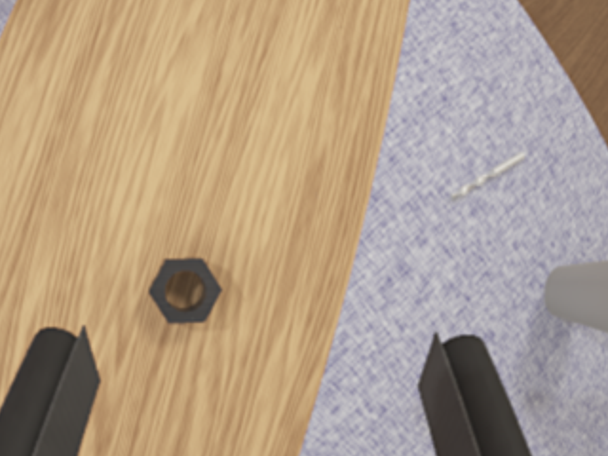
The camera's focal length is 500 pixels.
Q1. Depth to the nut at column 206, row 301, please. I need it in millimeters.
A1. 288 mm, roughly.

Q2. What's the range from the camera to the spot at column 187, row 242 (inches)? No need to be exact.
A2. Roughly 12 in.

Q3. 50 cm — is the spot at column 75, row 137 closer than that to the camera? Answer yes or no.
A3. Yes

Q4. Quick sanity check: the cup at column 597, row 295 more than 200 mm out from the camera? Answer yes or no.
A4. Yes

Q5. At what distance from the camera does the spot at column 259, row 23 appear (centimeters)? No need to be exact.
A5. The spot at column 259, row 23 sits about 33 cm away.

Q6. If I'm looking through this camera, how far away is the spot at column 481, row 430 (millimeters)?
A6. Depth: 74 mm.

